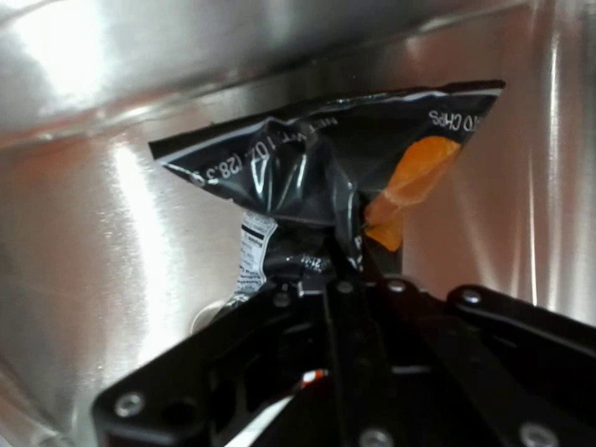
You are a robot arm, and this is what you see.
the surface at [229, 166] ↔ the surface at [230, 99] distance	8cm
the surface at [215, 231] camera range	24cm
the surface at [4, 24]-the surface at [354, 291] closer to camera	The surface at [354, 291]
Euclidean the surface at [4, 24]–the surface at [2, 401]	24cm
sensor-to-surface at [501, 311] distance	12cm
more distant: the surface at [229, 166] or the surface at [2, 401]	The surface at [2, 401]
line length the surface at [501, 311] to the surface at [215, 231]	16cm
